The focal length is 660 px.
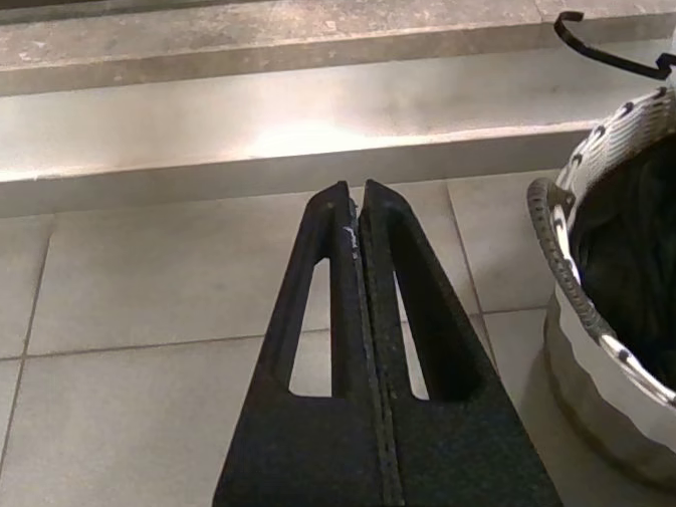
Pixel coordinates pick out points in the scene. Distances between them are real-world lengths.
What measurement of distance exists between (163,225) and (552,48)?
0.560 metres

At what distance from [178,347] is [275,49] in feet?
1.228

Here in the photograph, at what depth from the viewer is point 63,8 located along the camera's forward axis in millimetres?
764

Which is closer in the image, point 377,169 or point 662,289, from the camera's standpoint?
point 662,289

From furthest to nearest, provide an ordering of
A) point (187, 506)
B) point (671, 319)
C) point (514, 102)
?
point (514, 102)
point (187, 506)
point (671, 319)

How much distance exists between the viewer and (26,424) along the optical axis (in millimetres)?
741

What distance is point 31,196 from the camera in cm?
91.4

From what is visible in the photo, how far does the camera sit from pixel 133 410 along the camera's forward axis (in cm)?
75.1

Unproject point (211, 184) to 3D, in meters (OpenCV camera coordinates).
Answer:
(-0.179, -0.099, 0.923)

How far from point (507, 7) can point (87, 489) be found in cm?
71.8

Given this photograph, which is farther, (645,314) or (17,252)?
(17,252)

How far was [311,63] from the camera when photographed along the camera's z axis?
30.14 inches

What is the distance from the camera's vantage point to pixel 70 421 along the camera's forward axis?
744 millimetres

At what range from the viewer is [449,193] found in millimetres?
950

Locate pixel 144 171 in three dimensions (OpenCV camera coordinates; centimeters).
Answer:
(-26.8, -11.5, 89.7)

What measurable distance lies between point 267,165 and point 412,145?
201 mm

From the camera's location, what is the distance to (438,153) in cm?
92.6

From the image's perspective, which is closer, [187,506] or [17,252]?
[187,506]

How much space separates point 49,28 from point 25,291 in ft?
1.123

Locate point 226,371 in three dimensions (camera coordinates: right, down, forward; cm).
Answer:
(-13.1, 13.9, 77.7)

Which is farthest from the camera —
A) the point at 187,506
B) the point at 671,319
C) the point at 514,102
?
the point at 514,102

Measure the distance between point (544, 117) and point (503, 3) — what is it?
0.200 metres

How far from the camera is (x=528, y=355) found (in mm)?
784
